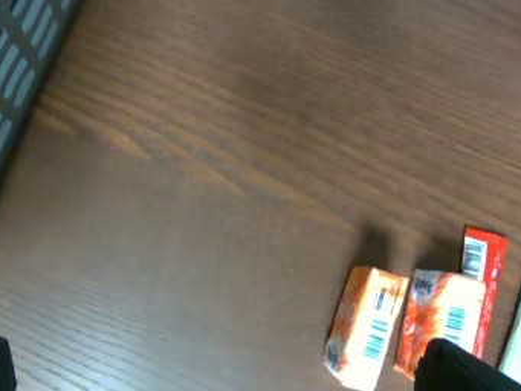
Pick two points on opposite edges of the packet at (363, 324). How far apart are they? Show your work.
Physical size ≈ 7.4 cm
Endpoints: (344, 386), (381, 271)
Size in pixels = √((381 − 344)² + (386 − 271)²) = 121 px
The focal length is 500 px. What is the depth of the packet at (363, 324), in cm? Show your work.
Distance = focal length × physical size / size in pixels = 500 × 7.4 / 121 = 30.6 cm
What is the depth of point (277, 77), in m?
0.377
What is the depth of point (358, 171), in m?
0.370
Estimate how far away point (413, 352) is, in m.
0.329
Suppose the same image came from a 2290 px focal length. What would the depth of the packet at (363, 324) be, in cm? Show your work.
Distance = focal length × physical size / size in pixels = 2290 × 7.4 / 121 = 140.0 cm
